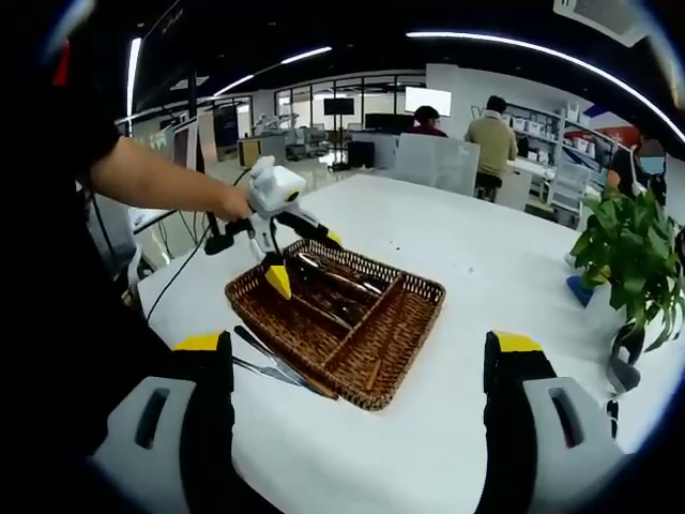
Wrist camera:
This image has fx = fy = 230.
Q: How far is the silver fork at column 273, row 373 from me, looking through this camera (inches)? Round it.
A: 12 inches
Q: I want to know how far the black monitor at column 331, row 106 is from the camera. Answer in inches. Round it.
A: 157 inches
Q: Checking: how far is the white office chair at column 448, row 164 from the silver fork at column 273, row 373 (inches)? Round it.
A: 45 inches
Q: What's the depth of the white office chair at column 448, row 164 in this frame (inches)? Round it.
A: 41 inches
